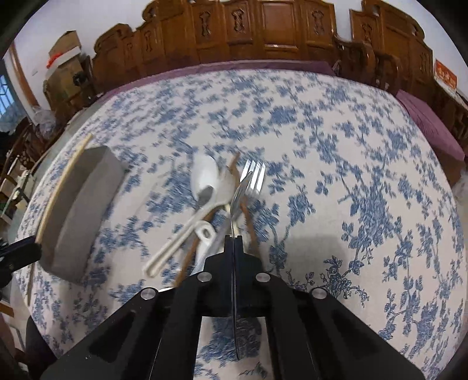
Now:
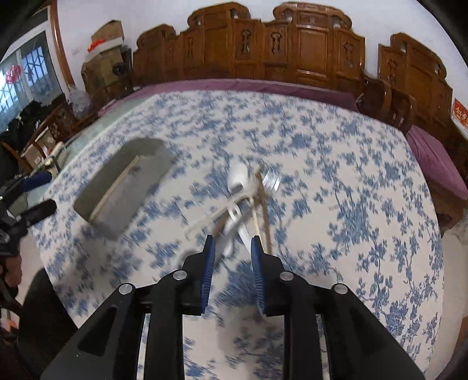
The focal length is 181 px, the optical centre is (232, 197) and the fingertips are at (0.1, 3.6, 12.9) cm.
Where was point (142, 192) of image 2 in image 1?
[96, 217]
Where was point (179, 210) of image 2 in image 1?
[137, 235]
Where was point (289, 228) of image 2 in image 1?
[288, 241]
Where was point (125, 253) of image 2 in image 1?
[91, 299]
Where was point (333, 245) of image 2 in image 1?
[351, 254]
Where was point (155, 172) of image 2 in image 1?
[105, 189]
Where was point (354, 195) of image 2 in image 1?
[365, 177]
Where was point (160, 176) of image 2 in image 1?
[113, 193]
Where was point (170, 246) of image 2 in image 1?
[133, 287]
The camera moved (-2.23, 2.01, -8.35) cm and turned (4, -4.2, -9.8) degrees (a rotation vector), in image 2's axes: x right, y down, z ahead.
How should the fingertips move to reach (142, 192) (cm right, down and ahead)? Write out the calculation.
Match in image 1: (96, 217)
Lens distortion: too large to triangulate
Depth by eye ≈ 28.6 cm
Right of the camera ≈ -15.7 cm
Down from the camera ≈ -0.8 cm
Offset = (right, down, depth) − fingertips = (-15.7, -0.8, 28.6) − (0.1, 3.6, 12.9) = (-15.8, -4.4, 15.7) cm
If I closed now, would that point be between the fingertips? no
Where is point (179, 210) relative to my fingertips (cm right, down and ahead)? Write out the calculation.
Match in image 1: (137, 235)
Lens distortion: too large to triangulate
Depth by eye ≈ 27.7 cm
Right of the camera ≈ -8.5 cm
Down from the camera ≈ 2.0 cm
Offset = (right, down, depth) − fingertips = (-8.5, 2.0, 27.7) − (0.1, 3.6, 12.9) = (-8.6, -1.6, 14.8) cm
If I closed now, would that point be between the fingertips? no
